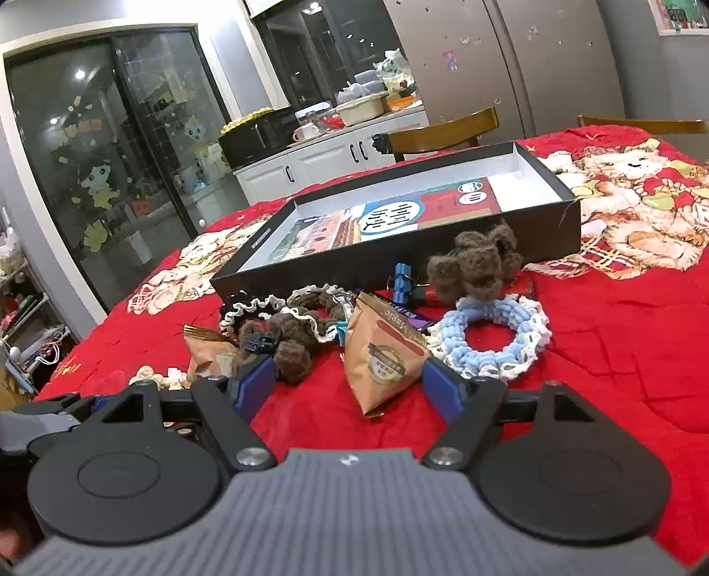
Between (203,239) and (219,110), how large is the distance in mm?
2035

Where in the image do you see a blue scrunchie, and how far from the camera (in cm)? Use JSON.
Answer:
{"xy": [491, 339], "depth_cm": 16.7}

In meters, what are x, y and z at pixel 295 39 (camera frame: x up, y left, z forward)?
(1.723, 0.391, 1.865)

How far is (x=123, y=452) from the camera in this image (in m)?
0.05

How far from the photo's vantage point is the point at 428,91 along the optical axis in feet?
3.81

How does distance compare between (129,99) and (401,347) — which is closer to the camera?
(401,347)

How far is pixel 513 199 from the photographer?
0.29 m

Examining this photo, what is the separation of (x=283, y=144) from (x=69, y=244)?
4.536ft

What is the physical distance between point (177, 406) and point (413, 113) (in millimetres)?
1782

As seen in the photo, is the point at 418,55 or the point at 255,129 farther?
the point at 255,129

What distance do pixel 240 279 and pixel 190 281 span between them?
0.22m

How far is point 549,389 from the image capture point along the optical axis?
0.253 ft

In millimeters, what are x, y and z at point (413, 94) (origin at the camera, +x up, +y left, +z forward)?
(1051, -352, 1620)

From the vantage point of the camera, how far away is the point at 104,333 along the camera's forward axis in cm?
41.6

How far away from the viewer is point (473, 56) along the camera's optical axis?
101.6cm

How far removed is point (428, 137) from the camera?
1.04 meters

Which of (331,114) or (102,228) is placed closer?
(102,228)

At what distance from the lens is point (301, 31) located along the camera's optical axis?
1.82m
